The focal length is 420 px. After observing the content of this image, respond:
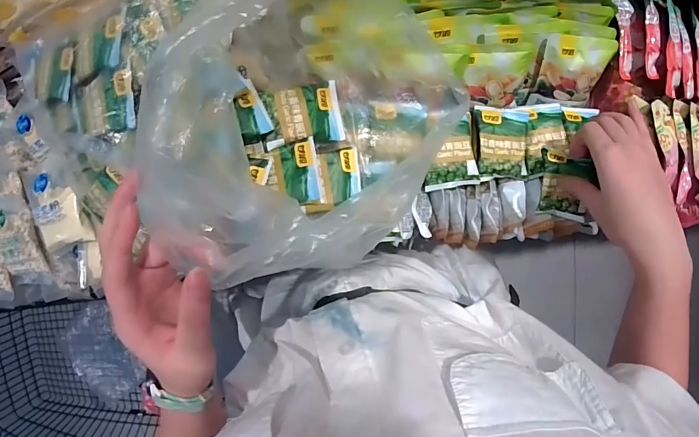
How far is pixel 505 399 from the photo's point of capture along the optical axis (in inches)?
8.24

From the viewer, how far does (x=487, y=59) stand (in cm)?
33.8

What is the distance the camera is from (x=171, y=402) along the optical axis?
0.870 ft

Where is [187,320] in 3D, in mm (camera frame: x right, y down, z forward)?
(-95, 57, 226)

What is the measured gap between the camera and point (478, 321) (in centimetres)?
34.4

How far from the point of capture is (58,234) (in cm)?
36.1

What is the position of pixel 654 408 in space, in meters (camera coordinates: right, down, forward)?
(0.231, 0.129, 0.226)

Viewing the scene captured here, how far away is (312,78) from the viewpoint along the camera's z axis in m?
0.360

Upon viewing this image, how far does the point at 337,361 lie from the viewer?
0.285 metres

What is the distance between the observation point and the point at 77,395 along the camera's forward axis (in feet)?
3.108

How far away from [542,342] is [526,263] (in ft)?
3.656

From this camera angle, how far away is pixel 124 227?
193 millimetres

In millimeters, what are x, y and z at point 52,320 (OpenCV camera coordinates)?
(-847, 244, 937)

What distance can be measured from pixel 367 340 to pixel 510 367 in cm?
10.8
